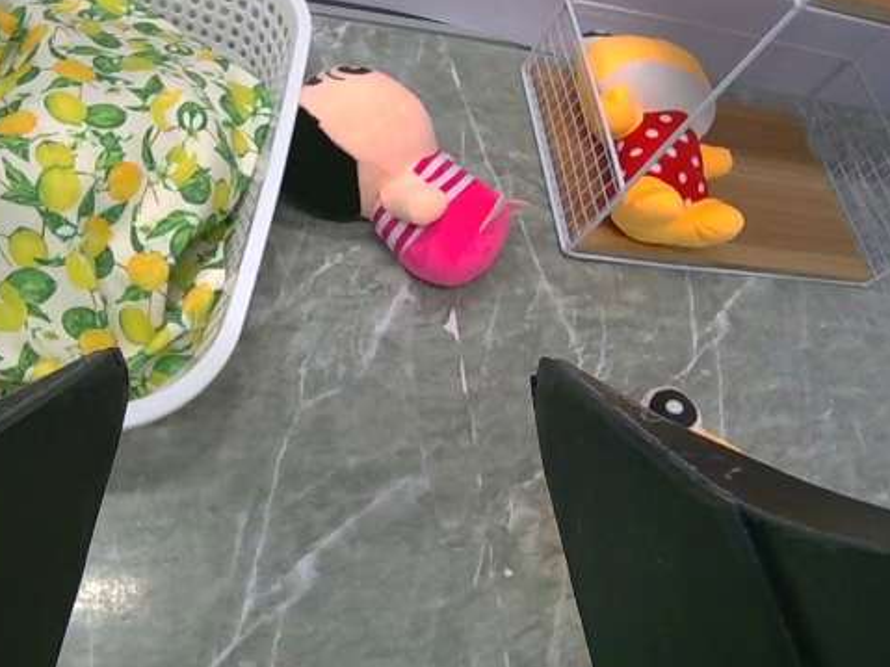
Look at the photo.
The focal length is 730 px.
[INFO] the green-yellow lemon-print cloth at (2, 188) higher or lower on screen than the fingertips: Higher.
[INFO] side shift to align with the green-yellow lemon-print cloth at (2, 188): Left 171 millimetres.
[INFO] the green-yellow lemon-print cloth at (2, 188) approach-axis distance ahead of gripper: 180 millimetres.
